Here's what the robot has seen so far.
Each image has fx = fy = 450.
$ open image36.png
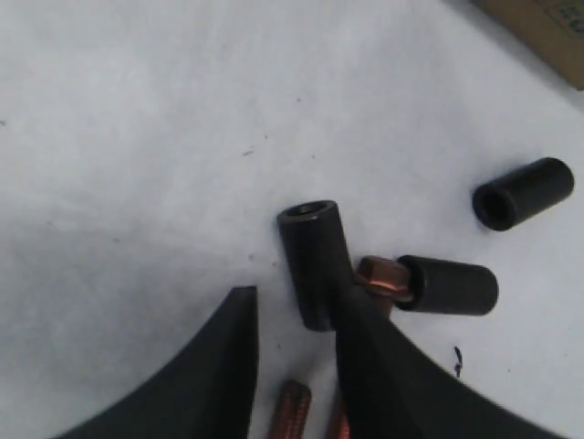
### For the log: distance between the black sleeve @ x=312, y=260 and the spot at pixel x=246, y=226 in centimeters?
~2.2 cm.

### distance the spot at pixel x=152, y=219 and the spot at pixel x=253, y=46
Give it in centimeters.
~5.5 cm.

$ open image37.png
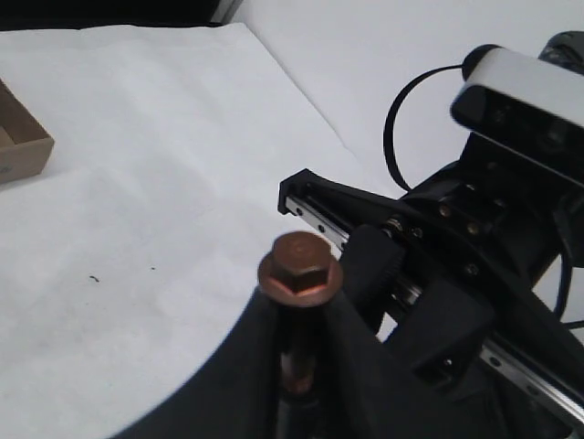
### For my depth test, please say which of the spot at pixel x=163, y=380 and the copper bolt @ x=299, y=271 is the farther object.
The spot at pixel x=163, y=380.

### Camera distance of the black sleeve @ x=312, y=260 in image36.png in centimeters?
~12.2 cm.

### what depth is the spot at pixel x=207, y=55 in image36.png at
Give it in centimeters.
~12.1 cm.

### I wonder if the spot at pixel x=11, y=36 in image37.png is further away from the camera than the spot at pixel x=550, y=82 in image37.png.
Yes.

